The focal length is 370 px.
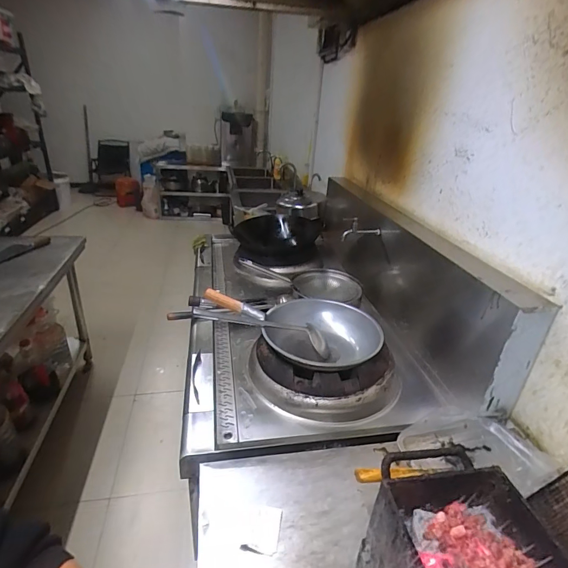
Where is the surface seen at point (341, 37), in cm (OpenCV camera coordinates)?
(26.8, -115.6, 173.3)

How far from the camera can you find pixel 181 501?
1596 mm

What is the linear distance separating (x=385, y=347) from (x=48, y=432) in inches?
72.68

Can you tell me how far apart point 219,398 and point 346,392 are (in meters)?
0.366

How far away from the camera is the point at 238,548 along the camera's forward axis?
26.37 inches

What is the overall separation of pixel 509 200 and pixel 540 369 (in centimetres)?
42.8

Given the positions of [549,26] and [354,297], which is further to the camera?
[354,297]

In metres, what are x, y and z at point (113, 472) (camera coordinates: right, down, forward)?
(-0.821, 0.907, 1.772)

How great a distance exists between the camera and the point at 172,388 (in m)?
2.192

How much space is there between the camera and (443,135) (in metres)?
1.170

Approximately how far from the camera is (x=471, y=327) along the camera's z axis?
1.275 metres

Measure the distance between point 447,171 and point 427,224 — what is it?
0.637ft

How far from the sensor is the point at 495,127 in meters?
0.981

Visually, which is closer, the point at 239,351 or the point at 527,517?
the point at 527,517

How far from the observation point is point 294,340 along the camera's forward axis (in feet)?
3.988

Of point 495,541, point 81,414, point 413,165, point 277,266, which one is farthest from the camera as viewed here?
point 81,414

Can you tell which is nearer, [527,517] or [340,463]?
[527,517]

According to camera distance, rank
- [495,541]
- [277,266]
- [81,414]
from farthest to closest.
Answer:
[81,414] → [277,266] → [495,541]

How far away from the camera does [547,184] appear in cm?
84.2

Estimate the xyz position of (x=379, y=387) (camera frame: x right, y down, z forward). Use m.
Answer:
(0.273, 0.295, 1.055)

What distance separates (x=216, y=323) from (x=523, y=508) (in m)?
1.092

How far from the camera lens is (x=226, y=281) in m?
1.801

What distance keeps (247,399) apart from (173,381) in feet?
4.306
